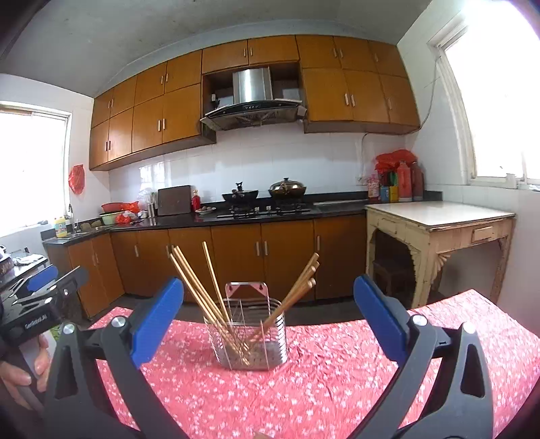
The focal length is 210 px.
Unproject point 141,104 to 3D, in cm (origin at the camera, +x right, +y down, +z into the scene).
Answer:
(-128.4, -116.6, 154.6)

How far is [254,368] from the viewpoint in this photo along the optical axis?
0.326 meters

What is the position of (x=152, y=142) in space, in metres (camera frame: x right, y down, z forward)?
(-1.076, -0.721, 1.603)

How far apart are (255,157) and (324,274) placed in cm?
122.6

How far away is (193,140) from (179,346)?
67.30 inches

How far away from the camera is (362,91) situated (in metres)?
1.389

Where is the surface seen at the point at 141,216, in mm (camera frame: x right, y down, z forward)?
(-1419, -43, 1990)

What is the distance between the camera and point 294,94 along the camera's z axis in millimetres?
1779

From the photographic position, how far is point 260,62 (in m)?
1.416

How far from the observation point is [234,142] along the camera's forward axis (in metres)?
1.909

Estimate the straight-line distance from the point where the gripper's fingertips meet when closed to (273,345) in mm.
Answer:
277

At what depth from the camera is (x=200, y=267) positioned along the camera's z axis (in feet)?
5.011

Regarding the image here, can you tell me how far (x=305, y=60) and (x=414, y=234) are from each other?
1615 mm

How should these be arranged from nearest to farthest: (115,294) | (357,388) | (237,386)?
(357,388)
(237,386)
(115,294)

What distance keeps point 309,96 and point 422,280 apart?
1.503m

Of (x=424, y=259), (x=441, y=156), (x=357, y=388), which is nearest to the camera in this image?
(x=357, y=388)

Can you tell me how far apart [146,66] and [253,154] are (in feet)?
5.534

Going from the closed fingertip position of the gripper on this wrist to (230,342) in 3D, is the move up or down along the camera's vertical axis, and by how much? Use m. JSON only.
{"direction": "down", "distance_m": 0.192}

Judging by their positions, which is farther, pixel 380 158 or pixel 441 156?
pixel 380 158

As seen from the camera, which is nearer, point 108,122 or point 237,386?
point 237,386

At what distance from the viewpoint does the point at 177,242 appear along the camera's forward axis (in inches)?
59.43

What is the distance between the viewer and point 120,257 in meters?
1.600

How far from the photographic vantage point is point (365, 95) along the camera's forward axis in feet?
4.573

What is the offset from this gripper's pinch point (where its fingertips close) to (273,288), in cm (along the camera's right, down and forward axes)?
(3.3, 48.2, 138.9)

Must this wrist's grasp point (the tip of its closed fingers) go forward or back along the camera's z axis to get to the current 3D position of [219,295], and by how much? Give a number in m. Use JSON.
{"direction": "forward", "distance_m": 0.245}

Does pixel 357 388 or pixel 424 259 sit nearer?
pixel 357 388

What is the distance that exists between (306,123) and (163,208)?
1631 millimetres
